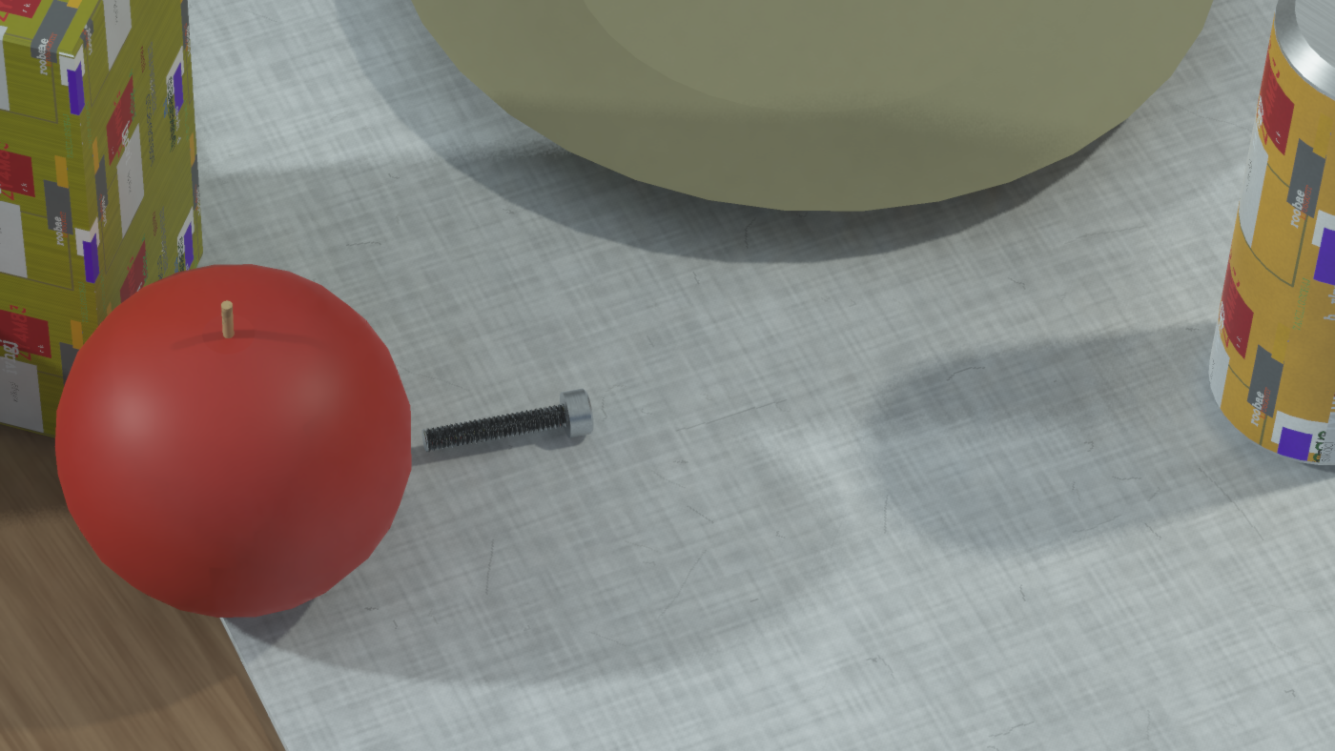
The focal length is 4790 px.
Operator: Can you tell how far the bolt at x=518, y=423 is from the camera? Answer in a sentence.
Robot: In this image, the depth of the bolt at x=518, y=423 is roughly 116.6cm.
Operator: depth from camera for point x=251, y=254
Answer in a sentence.
Robot: Point x=251, y=254 lies at roughly 120.8cm from the camera.
Operator: From this vantage point, how far off is point x=903, y=112? Answer in a sentence.
Robot: The camera depth at point x=903, y=112 is 123.9cm.
Operator: Point x=251, y=324 — depth? Answer in a sentence.
Robot: The z-distance from the camera to point x=251, y=324 is 109.3cm.
